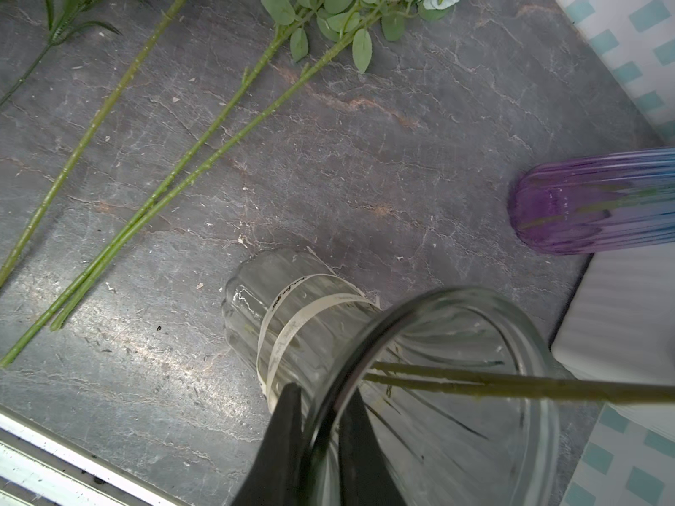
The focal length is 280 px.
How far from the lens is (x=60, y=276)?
223 millimetres

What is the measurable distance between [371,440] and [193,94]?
0.299 metres

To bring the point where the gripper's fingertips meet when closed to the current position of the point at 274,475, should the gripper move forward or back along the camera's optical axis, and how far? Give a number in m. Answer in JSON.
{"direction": "back", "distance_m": 0.036}

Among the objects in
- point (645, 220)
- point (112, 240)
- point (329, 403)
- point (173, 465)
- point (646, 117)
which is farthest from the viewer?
point (646, 117)

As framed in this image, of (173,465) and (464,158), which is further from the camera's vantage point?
(464,158)

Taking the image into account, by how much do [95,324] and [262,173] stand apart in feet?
0.650

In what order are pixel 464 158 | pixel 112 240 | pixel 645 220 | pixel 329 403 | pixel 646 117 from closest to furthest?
pixel 329 403, pixel 112 240, pixel 645 220, pixel 464 158, pixel 646 117

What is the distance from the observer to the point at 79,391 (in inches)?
9.02

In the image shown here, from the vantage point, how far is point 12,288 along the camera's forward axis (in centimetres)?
21.1

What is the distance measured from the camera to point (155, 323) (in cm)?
24.8

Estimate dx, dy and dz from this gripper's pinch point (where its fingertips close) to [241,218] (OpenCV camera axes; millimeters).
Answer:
(-88, -80, 177)

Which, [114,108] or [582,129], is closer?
[114,108]

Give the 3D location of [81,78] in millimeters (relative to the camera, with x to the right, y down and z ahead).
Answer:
(-225, -143, 224)

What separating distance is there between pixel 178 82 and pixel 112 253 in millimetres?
158

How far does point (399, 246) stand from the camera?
1.094ft

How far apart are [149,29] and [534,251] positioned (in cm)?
50.0

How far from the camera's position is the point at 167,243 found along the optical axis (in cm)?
25.1

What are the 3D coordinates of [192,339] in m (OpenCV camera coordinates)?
(-0.139, 0.077, 0.260)

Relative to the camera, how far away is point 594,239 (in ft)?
1.068

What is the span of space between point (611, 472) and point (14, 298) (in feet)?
2.396

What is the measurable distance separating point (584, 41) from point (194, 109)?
533mm

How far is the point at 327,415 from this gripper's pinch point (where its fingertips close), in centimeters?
2.4

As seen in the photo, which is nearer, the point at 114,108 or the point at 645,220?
the point at 114,108

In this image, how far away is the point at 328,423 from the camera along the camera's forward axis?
0.074 meters

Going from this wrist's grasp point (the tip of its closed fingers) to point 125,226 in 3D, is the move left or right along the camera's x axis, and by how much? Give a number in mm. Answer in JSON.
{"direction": "left", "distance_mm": 178}

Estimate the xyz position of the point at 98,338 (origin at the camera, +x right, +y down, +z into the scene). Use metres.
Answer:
(-0.212, 0.071, 0.233)

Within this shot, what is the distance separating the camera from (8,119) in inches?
8.17
